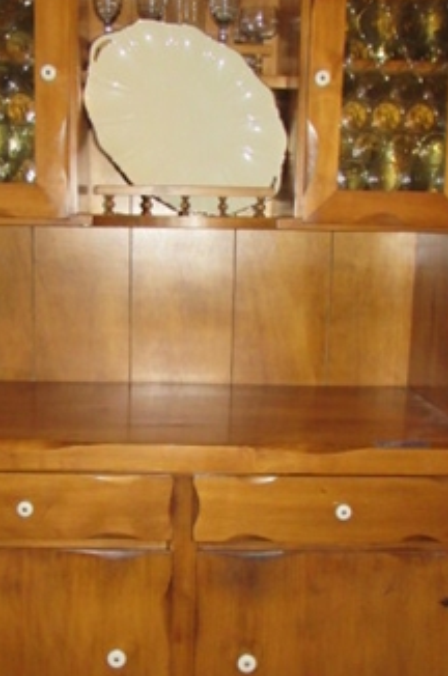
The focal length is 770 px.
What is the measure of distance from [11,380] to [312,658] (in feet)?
2.88

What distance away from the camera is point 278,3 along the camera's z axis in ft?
5.55

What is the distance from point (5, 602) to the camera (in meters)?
1.35

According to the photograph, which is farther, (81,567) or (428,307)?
(428,307)

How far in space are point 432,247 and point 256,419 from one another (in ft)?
1.82

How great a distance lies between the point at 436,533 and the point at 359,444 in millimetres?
220

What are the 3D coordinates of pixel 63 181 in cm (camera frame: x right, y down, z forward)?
(-30, -29, 141)

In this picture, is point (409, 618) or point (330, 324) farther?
point (330, 324)

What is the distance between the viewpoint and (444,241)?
1611 millimetres

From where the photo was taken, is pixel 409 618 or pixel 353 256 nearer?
pixel 409 618

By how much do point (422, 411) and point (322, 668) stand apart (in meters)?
0.54

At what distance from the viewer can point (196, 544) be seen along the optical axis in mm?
1363

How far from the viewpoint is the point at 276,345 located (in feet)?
5.85

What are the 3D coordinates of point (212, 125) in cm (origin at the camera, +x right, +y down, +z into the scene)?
(-2, -42, 156)

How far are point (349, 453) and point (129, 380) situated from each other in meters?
0.61

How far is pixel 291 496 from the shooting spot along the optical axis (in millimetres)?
1358

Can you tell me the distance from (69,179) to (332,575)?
2.82ft

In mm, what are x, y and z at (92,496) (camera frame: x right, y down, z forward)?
(-230, 277, 1336)

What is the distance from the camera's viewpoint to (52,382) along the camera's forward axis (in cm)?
175

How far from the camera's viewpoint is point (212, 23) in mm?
1609

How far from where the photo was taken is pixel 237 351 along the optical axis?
1780mm
